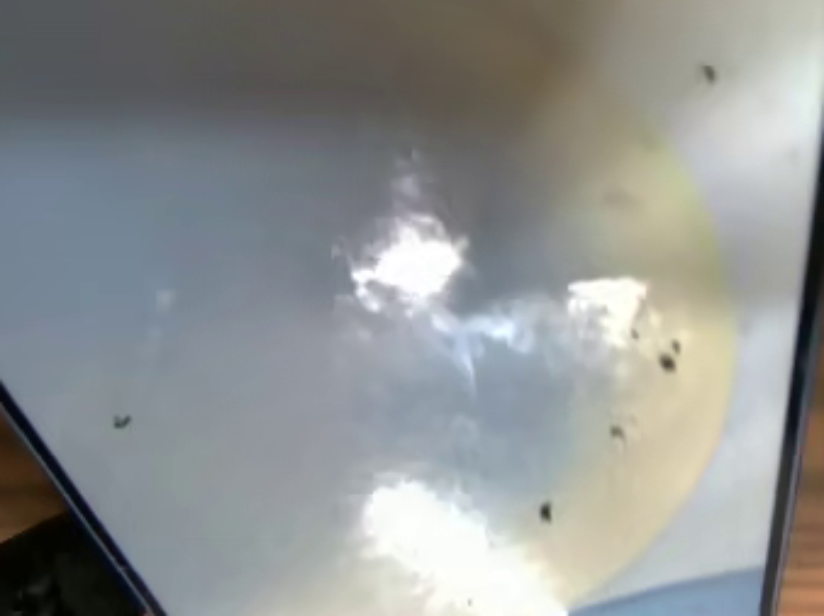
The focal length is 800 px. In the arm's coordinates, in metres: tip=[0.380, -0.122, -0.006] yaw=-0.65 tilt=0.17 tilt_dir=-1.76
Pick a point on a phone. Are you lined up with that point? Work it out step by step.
Phone: pixel (440, 271)
Spot straight below the gripper: (484, 551)
Offset right in the picture ≈ -0.004 m
Offset up in the picture ≈ 0.041 m
Picture right, in the arm's axes = (cos(yaw), sin(yaw)) = (cos(-0.65), sin(-0.65)) = (0.796, -0.605)
Picture up, in the arm's axes = (-sin(yaw), cos(yaw)) = (0.605, 0.796)
Move = offset right * picture right + offset up * picture up = -0.004 * (0.796, -0.605) + 0.041 * (0.605, 0.796) = (0.022, 0.035) m
New position = tip + move = (0.380, -0.122) + (0.022, 0.035) = (0.402, -0.087) m
Length of the move = sqrt(0.022^2 + 0.035^2) = 0.041 m
Lined up (within 0.02 m)? 0.041 >= 0.02, so no
